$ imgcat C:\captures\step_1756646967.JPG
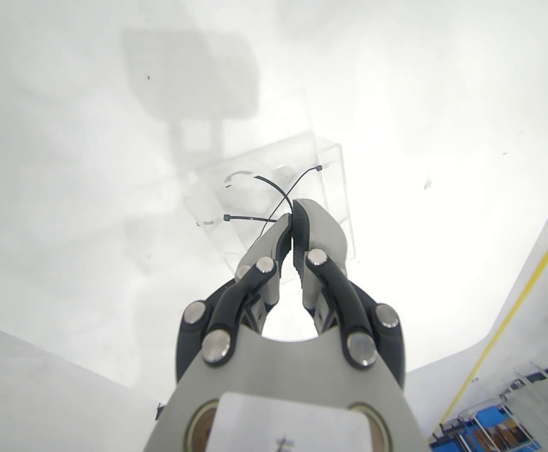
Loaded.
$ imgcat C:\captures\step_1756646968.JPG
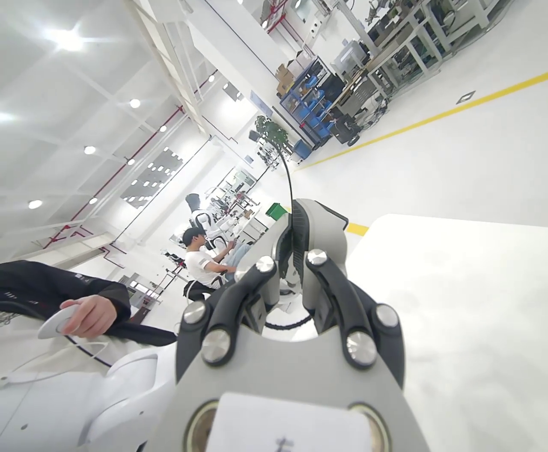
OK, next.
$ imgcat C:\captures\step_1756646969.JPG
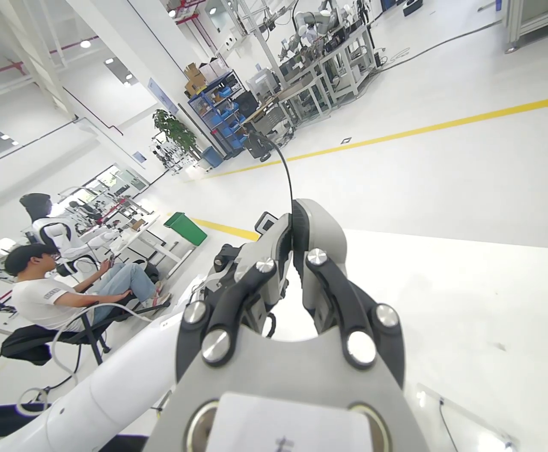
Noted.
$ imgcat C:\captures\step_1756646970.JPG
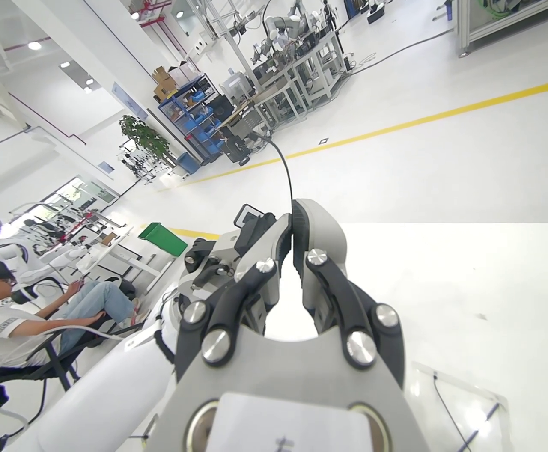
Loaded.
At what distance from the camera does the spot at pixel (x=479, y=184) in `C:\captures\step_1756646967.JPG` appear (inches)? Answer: 8.0 inches
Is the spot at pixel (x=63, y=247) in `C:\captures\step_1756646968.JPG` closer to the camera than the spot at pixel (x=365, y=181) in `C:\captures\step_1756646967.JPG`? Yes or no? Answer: No
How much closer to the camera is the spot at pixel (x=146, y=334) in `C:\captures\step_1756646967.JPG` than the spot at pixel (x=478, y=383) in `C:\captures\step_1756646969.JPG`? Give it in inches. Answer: 2.2 inches
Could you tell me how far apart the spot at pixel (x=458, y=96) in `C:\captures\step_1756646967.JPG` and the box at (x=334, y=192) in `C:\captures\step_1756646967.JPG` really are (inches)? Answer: 4.8 inches
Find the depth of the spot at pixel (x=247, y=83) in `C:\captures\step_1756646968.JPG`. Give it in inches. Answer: 208.3 inches
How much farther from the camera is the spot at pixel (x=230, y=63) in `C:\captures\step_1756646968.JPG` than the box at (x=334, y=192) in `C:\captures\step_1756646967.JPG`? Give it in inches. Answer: 191.8 inches
